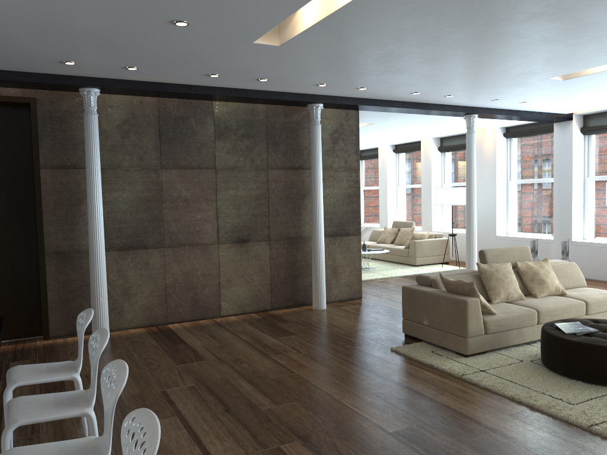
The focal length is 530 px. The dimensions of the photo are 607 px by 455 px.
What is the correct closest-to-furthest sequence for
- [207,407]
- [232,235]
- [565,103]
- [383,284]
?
[207,407], [232,235], [565,103], [383,284]

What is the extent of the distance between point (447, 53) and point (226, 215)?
3.47 m

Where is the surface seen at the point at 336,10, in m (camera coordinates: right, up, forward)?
(0.25, 1.62, 3.94)

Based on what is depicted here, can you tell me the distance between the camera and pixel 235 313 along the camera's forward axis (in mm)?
7213

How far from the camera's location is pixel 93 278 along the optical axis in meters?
6.08

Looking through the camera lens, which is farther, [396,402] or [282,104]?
[282,104]

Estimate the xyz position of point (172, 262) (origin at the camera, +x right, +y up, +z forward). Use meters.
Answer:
(-1.69, -0.46, 6.79)

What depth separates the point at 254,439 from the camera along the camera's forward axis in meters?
3.51

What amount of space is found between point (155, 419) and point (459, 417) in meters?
2.60

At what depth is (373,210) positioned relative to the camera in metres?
15.9

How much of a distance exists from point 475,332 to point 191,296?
3.63 m

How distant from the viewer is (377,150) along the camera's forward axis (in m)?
15.5

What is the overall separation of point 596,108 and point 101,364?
28.2 feet

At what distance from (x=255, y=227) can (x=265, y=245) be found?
12.1 inches

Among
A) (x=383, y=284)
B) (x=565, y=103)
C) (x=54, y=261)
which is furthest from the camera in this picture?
(x=383, y=284)

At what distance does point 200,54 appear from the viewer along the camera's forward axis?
5.05m

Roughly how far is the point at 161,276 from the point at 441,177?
8594mm

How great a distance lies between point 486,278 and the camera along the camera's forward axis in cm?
586

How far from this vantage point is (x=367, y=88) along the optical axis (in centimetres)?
684

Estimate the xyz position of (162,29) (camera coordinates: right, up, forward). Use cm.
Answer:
(-114, 161, 427)

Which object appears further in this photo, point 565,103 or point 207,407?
point 565,103

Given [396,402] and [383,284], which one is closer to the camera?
[396,402]

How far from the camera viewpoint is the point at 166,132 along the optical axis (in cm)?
668
